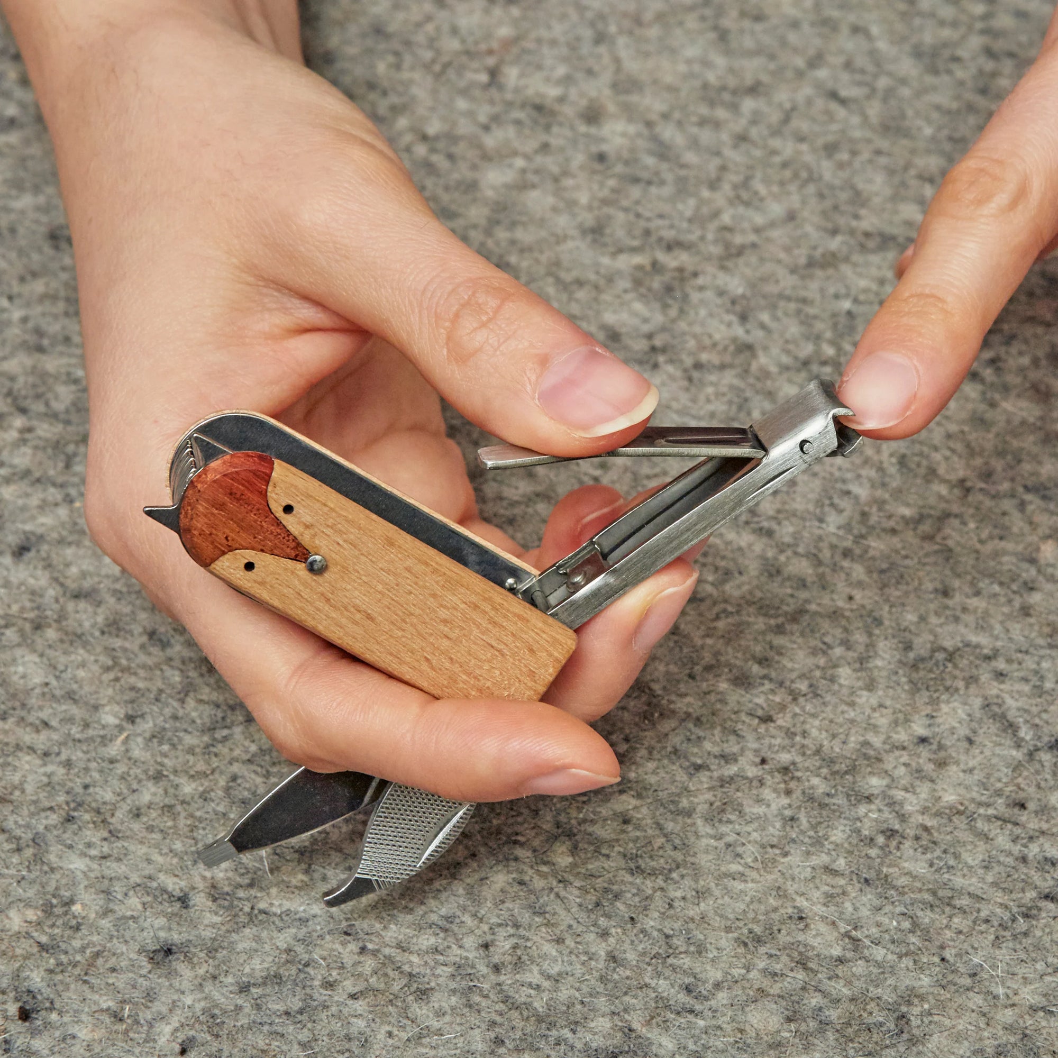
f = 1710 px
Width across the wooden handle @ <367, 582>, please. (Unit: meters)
0.020
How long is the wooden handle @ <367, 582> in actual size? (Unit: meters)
0.064
